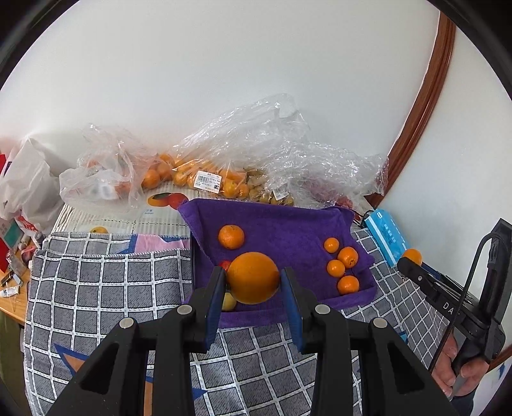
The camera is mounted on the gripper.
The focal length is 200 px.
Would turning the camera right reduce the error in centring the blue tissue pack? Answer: yes
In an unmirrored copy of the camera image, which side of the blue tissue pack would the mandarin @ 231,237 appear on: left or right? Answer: left
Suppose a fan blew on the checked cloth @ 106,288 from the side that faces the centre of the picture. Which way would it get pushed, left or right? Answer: left
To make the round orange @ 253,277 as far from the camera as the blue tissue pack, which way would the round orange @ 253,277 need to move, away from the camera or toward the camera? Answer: away from the camera
